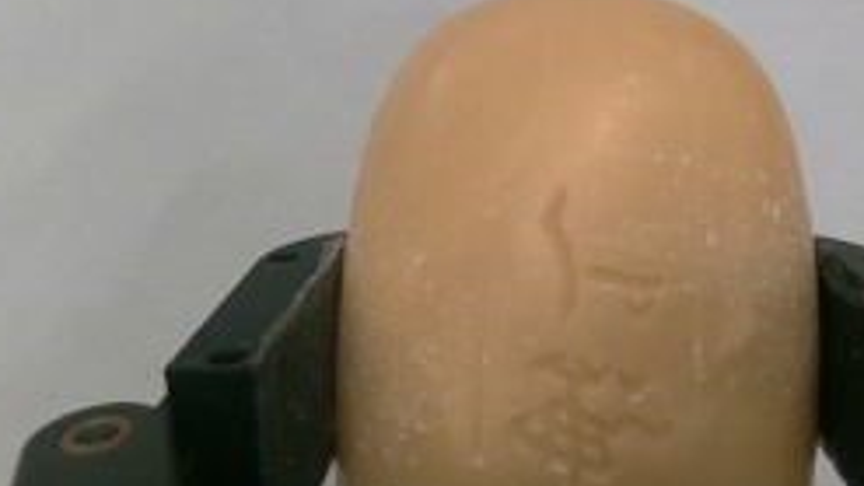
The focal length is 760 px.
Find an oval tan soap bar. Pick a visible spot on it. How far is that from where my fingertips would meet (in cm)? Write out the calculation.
Where the fingertips would meet: at (558, 275), depth ≈ 10.8 cm
Oval tan soap bar: at (578, 316), depth ≈ 8.1 cm
Forward = object depth − fingertip depth = 8.1 − 10.8 = -2.7 cm
Right of the fingertips ≈ 0.1 cm
Down from the fingertips ≈ 0.6 cm
Straight-line distance = √(forward² + right² + down²) = √((-2.7)² + 0.1² + 0.6²) = 2.8 cm
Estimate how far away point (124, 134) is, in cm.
16.0
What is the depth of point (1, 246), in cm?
15.5
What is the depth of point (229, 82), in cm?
16.3
